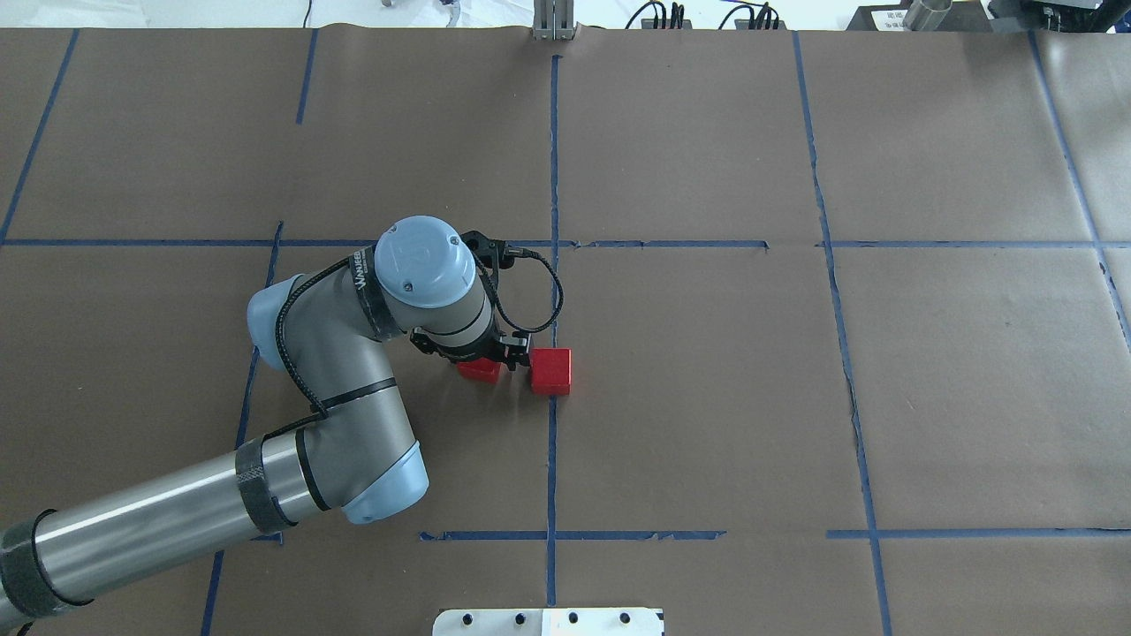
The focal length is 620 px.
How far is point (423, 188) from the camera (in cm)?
93.1
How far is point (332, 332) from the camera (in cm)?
51.6
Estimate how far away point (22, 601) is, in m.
0.454
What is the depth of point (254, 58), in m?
1.017
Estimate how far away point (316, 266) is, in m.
0.884
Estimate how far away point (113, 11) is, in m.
1.175
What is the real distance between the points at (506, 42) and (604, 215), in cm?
36.3
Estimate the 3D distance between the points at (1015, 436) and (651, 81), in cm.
72.6
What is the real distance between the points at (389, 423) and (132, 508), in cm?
20.0
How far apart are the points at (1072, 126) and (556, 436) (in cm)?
95.0
